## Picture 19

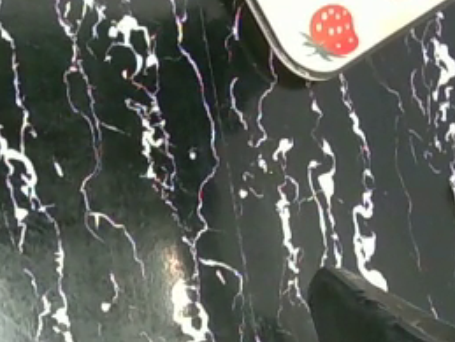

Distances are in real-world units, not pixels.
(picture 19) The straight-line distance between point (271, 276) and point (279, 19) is 20 centimetres.
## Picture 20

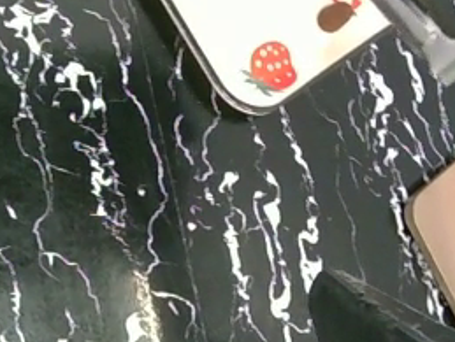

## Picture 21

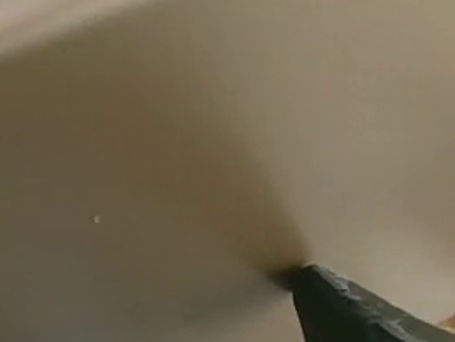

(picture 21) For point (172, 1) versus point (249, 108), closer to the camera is point (172, 1).
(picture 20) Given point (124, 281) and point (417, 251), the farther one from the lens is point (417, 251).
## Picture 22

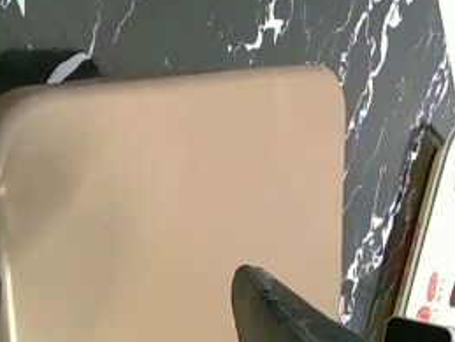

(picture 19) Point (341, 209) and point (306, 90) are 10 centimetres apart.
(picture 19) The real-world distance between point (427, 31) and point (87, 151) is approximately 36 centimetres.
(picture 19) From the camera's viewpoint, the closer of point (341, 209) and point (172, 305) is point (172, 305).
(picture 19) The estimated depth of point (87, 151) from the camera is 45 centimetres.
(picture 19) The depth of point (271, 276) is 52 centimetres.
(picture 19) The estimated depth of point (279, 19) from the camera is 55 centimetres.
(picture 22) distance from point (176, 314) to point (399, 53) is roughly 41 centimetres
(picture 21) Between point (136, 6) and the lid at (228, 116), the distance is 3 centimetres.
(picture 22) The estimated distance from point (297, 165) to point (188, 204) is 7 centimetres.
